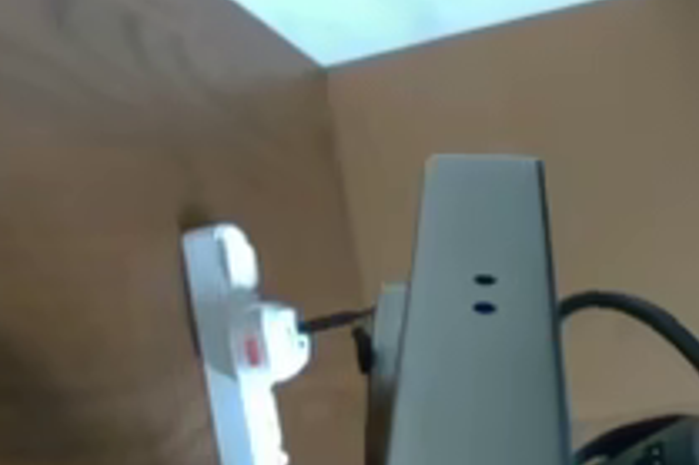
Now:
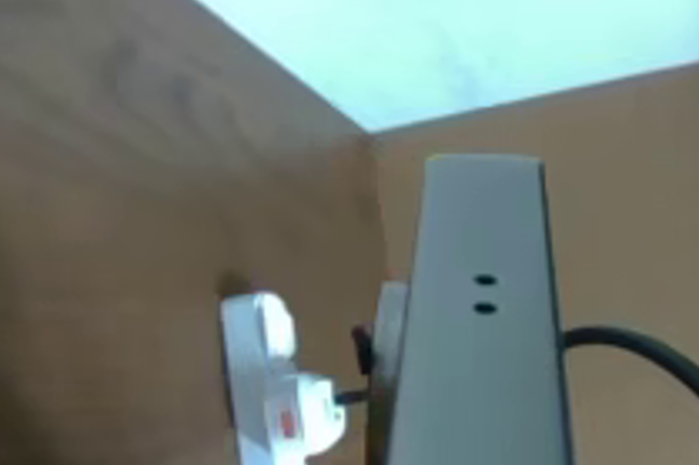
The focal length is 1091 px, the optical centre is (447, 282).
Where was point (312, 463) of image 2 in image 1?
[278, 390]
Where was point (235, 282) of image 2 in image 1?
[195, 216]
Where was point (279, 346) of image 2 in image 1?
[241, 277]
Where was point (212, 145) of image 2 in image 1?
[167, 79]
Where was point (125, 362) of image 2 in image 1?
[90, 295]
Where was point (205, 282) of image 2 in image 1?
[166, 216]
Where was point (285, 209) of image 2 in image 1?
[243, 143]
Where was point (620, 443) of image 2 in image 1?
[581, 365]
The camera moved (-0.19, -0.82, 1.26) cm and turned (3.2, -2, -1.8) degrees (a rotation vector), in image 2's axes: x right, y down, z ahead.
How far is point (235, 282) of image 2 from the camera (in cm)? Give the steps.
Match in image 1: (195, 216)
Lens distortion: small
Corrected for the turn = (195, 216) rotated by (-3.2, 2, 1.8) degrees = (236, 270)
Shift in y = 270 - 282 = -12 px
Pixels from centre = 270 - 282 = -12 px
Depth = (focal length * move down - pixels from centre * move ahead) / shift = (1091 * (-0.82) - (-12) * 1.26) / (-12) = (-894.62 - (-15.12)) / (-12) = -879.5 / (-12) = 73.3 cm
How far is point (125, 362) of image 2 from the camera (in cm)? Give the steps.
Match in image 1: (90, 295)
Lens distortion: small
Corrected for the turn = (90, 295) rotated by (-3.2, 2, 1.8) degrees = (130, 345)
Shift in y = 345 - 362 = -17 px
Pixels from centre = 345 - 282 = 63 px
Depth = (focal length * move down - pixels from centre * move ahead) / shift = (1091 * (-0.82) - 63 * 1.26) / (-17) = (-894.62 - 79.38) / (-17) = -974 / (-17) = 57.3 cm
